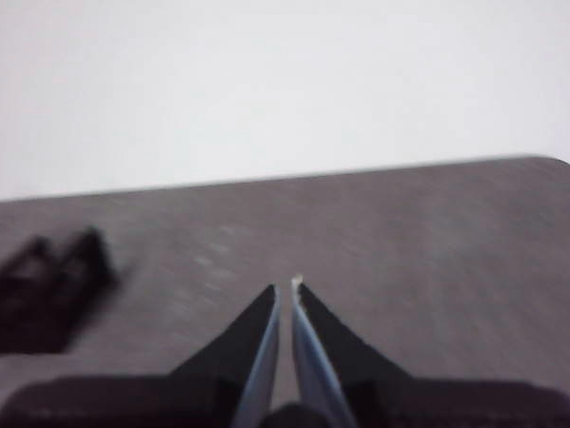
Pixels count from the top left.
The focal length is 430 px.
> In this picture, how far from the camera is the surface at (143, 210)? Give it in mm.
Approx. 705 mm
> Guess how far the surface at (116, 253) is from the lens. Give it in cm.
Approx. 58.3 cm
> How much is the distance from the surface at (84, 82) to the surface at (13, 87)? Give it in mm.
Approx. 124 mm
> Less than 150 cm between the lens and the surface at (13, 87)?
Yep
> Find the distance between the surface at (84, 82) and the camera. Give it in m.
Approx. 0.724 m
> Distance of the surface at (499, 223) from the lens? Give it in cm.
Approx. 54.5 cm
